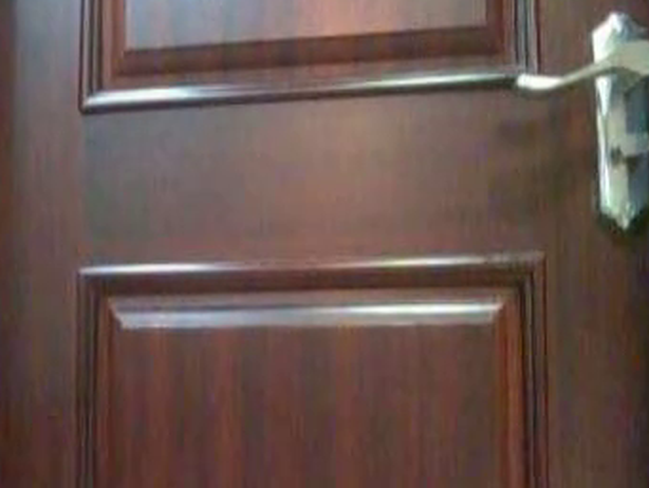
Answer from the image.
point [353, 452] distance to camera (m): 0.600
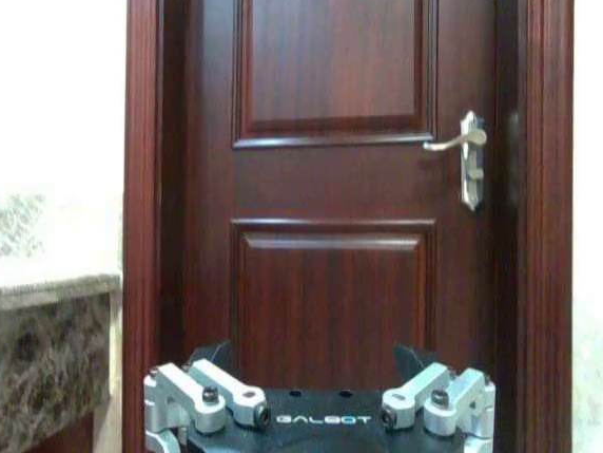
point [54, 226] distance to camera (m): 0.740
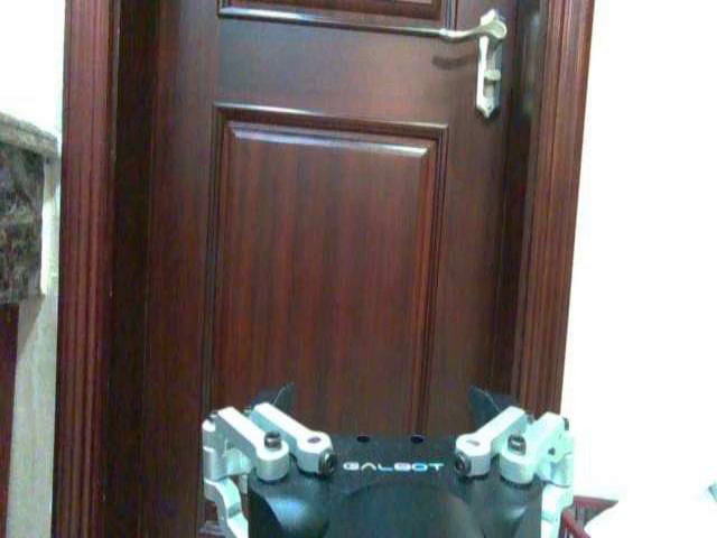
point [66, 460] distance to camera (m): 0.604
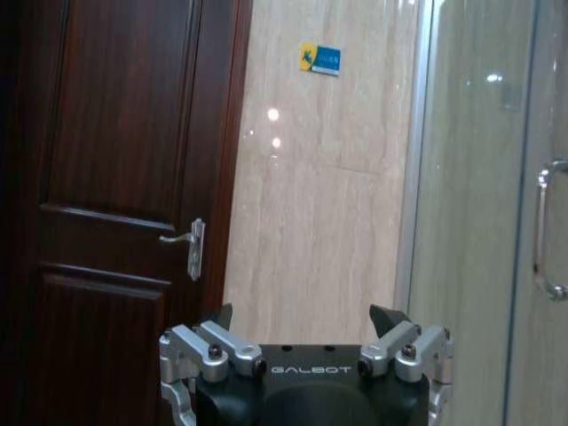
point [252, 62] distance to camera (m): 0.892
